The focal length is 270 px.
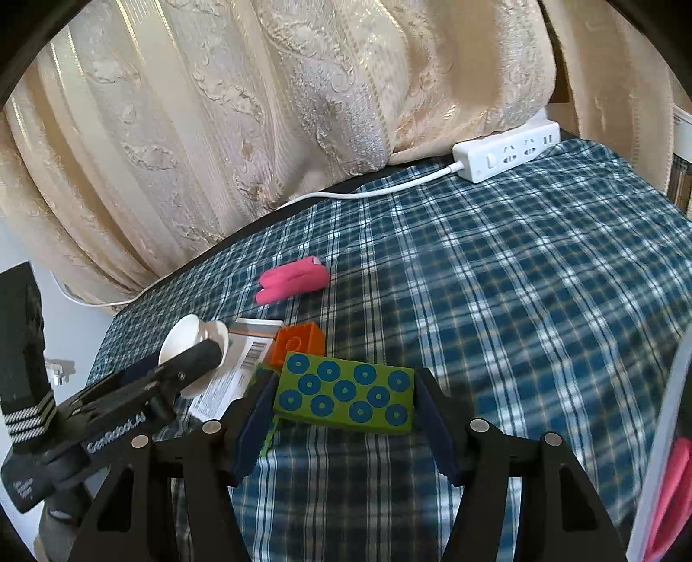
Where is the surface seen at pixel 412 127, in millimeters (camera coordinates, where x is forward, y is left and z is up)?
(295, -87, 238)

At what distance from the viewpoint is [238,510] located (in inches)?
5.22

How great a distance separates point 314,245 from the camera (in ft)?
0.992

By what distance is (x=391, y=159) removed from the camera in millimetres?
322

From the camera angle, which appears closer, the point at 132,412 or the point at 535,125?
the point at 132,412

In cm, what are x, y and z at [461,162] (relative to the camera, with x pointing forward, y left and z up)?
(25.1, -12.8, 16.0)

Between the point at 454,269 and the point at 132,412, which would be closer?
the point at 132,412

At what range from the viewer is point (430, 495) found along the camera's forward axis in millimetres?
106

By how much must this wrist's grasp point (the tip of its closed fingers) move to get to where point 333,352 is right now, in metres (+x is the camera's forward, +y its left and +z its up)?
(0.064, 0.012, 0.000)

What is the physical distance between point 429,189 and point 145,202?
0.469 metres

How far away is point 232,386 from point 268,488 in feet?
0.266

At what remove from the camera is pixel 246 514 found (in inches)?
5.09

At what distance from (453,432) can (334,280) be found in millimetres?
189

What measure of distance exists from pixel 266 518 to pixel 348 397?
114mm

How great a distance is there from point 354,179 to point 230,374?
1.023 feet

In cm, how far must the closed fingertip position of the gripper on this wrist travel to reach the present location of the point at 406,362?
4.9

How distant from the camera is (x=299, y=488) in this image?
13.4cm

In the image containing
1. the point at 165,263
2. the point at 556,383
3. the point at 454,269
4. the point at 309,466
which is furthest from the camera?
the point at 165,263

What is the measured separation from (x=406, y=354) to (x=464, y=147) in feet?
0.775

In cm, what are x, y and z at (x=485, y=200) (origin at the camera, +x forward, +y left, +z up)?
(23.1, -14.1, 10.5)

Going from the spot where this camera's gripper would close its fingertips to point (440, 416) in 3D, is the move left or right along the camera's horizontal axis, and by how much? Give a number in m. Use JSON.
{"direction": "right", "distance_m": 0.030}

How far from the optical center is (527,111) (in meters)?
0.194

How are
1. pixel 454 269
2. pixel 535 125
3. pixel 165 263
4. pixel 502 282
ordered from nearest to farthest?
pixel 502 282 < pixel 454 269 < pixel 535 125 < pixel 165 263

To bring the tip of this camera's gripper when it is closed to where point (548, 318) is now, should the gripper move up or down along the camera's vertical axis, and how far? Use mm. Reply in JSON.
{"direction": "up", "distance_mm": 27}

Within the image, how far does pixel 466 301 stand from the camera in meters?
0.172

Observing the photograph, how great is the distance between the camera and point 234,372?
0.633 ft

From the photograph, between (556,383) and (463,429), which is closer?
(463,429)
